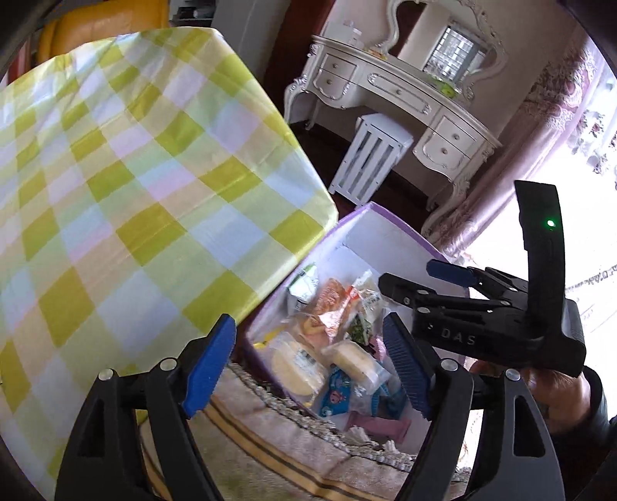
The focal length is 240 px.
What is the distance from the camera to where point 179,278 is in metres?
0.175

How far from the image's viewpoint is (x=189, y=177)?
23.9cm

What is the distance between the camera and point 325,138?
1727mm

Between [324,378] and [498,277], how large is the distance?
22.2 centimetres

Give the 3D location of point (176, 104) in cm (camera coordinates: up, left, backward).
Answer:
(21.3, 18.6, -24.4)

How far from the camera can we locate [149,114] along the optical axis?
24.4 centimetres

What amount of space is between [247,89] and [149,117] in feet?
0.513

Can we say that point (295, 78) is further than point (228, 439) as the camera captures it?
Yes

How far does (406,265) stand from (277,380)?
322mm

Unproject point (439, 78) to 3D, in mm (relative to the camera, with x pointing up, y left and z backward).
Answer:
(1057, -769, -951)

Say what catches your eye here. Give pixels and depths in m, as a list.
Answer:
- patterned rug [270,455]: 0.100 m
- green checked cloth [127,184]: 0.203 m
- snacks [332,308]: 0.314 m

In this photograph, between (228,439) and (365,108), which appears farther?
(365,108)

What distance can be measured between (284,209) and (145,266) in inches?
6.16

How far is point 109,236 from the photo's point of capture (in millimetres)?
166

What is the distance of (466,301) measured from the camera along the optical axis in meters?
0.123

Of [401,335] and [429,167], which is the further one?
[429,167]

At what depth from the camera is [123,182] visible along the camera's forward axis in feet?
0.662

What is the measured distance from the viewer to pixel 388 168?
1059mm
